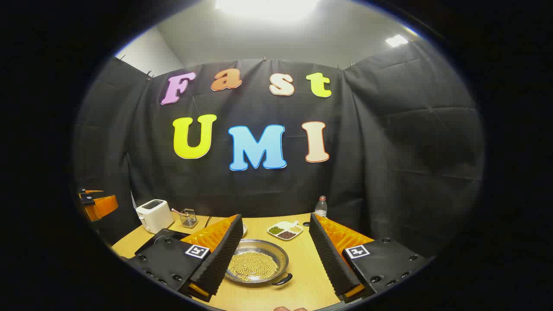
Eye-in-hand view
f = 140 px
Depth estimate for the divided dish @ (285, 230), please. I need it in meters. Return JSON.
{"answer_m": 0.627}
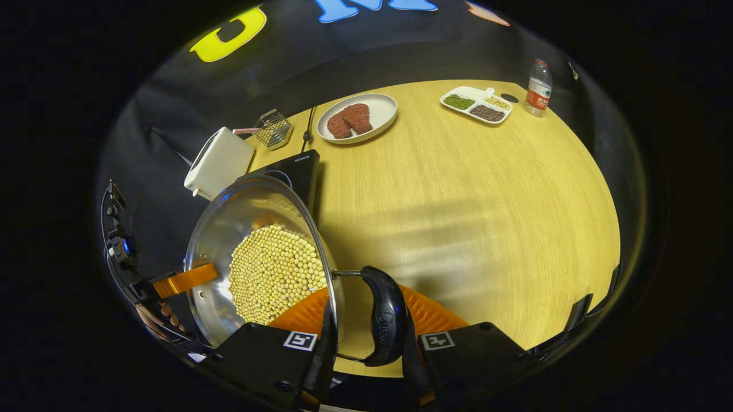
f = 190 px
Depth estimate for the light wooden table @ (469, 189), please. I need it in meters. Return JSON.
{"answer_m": 0.253}
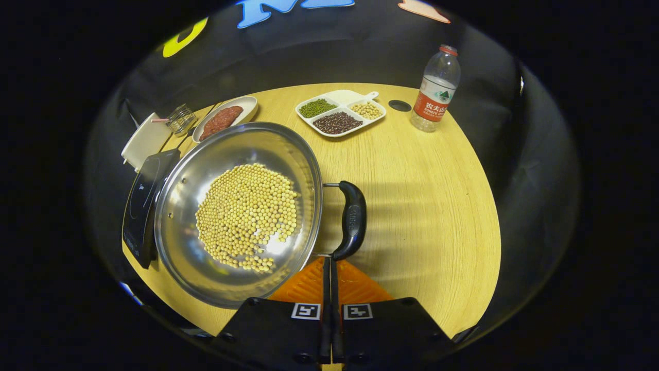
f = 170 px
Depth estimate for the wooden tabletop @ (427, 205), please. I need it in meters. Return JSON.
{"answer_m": 0.200}
